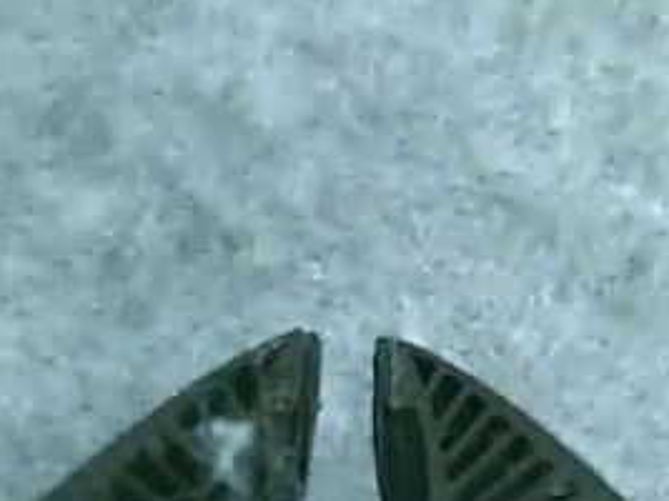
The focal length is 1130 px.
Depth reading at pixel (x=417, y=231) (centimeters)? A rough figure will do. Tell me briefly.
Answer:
It's roughly 13cm from the lens.
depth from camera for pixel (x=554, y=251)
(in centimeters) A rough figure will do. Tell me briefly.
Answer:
13cm from the camera.
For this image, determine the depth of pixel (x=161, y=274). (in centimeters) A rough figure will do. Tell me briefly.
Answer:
Roughly 13cm from the viewpoint.
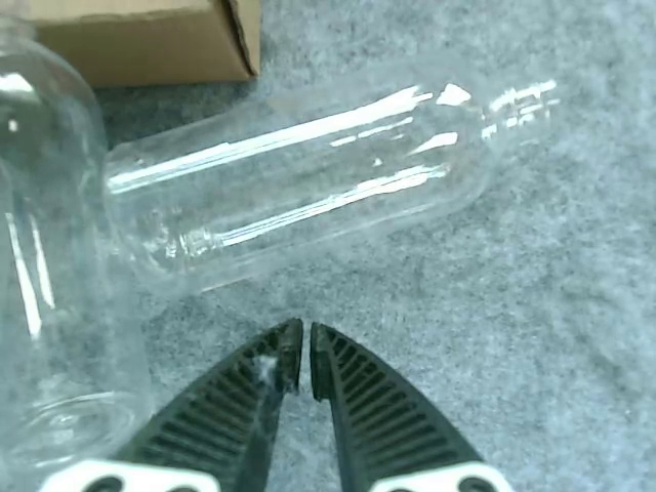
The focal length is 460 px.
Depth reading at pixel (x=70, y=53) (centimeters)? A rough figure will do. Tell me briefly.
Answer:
It's roughly 12cm from the lens.
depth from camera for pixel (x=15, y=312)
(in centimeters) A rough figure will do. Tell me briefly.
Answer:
14cm from the camera.
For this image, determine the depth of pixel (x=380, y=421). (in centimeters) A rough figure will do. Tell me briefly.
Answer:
Roughly 9cm from the viewpoint.
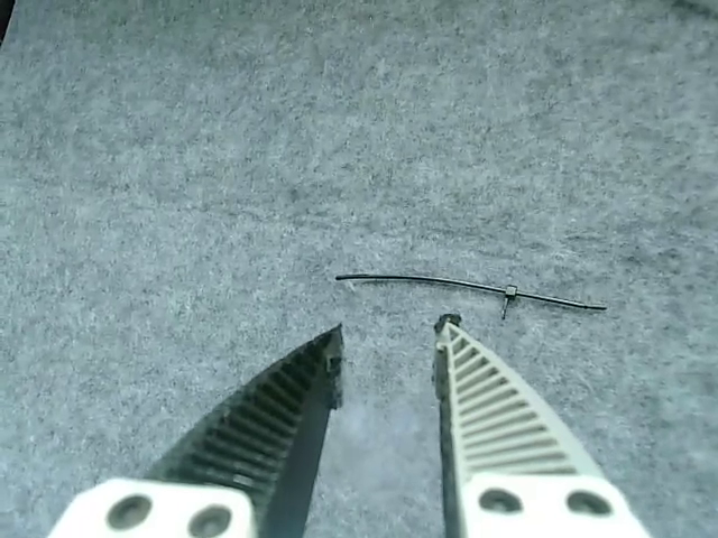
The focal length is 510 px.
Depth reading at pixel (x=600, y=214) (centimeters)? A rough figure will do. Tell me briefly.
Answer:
It's roughly 20cm from the lens.
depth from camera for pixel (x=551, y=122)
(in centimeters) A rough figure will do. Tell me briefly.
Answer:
21cm from the camera.
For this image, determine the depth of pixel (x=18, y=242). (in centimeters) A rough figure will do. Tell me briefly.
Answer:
Roughly 32cm from the viewpoint.
